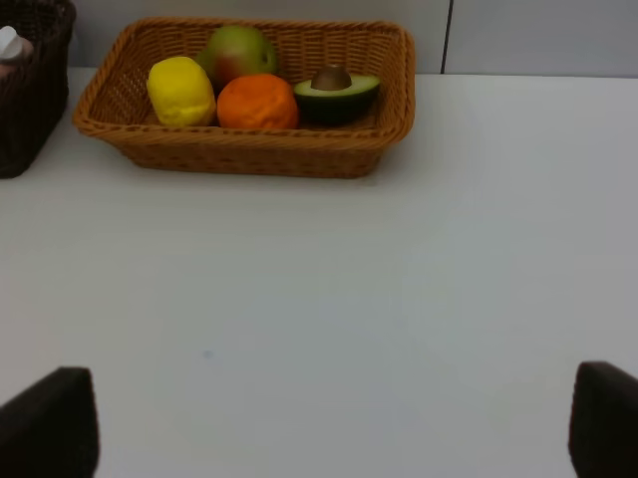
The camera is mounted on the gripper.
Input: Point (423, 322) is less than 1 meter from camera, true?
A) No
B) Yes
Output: B
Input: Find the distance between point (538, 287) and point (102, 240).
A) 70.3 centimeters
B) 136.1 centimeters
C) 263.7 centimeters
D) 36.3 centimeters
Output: D
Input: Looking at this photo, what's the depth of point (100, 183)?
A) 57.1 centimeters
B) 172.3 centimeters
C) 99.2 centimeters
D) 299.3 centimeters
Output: A
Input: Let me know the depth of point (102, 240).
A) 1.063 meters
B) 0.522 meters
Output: B
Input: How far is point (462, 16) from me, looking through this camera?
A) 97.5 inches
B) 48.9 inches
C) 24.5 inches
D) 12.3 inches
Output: C
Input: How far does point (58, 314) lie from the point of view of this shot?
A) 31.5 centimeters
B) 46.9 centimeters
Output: B
